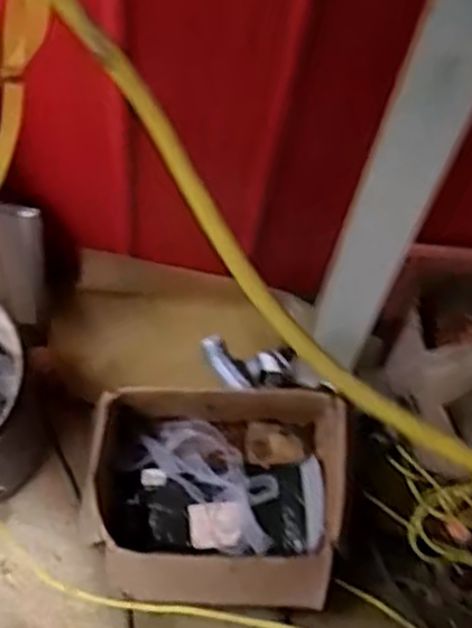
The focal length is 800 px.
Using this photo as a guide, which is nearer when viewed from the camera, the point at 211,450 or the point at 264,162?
the point at 264,162

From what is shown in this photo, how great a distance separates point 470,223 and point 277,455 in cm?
52.1

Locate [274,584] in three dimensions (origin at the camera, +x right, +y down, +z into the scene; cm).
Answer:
(5.9, 42.3, 122.5)

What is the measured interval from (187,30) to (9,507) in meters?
0.841

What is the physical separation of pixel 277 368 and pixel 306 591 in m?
0.428

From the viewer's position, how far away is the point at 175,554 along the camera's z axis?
1242 millimetres

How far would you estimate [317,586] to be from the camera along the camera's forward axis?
122.1 cm

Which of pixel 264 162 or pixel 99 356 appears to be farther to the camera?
pixel 99 356

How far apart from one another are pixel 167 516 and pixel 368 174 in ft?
2.133

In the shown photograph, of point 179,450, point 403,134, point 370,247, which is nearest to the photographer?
point 403,134

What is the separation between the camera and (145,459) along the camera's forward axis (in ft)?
4.584

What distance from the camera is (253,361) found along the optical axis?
1.521 m

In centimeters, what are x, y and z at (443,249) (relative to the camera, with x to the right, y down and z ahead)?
(35.9, -11.1, 140.4)

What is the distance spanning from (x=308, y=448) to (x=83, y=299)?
19.41 inches

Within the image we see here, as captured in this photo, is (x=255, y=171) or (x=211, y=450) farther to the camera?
(x=211, y=450)

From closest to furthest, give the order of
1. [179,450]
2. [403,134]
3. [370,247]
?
[403,134]
[370,247]
[179,450]

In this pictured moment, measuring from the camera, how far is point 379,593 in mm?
1395

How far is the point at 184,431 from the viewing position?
4.628 feet

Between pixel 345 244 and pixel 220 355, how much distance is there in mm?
359

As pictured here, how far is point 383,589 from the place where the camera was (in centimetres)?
139.8

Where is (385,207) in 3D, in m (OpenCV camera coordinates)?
(0.219, -0.155, 1.197)

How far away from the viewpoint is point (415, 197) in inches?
46.12

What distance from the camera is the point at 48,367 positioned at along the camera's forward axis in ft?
4.711
